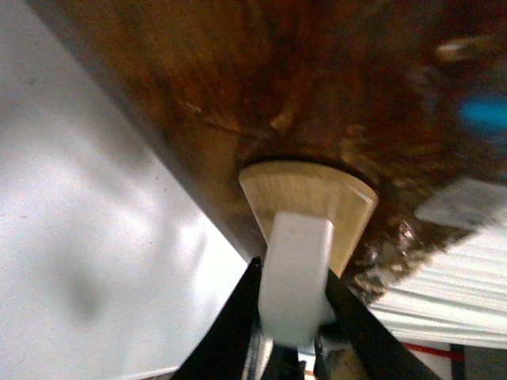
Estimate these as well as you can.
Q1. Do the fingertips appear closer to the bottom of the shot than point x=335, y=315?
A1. No.

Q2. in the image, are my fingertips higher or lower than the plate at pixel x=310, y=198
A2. Lower.

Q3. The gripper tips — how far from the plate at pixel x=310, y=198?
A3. 38 mm.

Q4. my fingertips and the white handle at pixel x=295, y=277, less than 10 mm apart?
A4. No.

